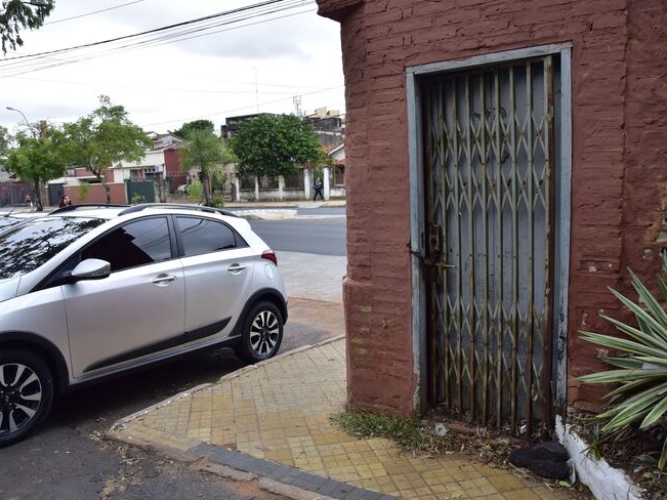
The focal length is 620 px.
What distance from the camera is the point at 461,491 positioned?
356 centimetres

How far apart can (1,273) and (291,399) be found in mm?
2507

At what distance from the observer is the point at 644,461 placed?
126 inches

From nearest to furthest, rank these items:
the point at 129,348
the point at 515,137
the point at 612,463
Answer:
the point at 612,463
the point at 515,137
the point at 129,348

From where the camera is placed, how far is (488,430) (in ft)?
13.7

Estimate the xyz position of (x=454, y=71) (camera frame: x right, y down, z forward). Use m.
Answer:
(0.77, -1.14, 4.01)

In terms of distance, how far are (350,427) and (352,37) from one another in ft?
9.03

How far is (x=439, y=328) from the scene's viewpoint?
4356 millimetres

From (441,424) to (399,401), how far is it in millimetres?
332

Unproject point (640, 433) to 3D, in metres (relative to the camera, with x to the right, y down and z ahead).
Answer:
(1.64, 0.98, 3.37)

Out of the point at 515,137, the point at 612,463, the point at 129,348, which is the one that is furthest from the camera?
the point at 129,348

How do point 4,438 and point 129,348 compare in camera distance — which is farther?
point 129,348

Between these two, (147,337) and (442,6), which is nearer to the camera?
(442,6)

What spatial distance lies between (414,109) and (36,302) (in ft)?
10.0

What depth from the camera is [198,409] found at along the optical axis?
4954 mm

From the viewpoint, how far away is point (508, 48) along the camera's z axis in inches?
147

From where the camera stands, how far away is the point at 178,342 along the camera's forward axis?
5.58 m

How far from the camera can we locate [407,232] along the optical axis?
4224 millimetres

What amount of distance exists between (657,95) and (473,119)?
41.6 inches

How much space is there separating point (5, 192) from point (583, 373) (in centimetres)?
7084

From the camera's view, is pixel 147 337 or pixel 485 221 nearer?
pixel 485 221

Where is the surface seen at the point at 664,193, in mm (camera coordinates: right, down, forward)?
(1796, -308, 3433)

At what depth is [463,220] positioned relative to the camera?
4.18 m
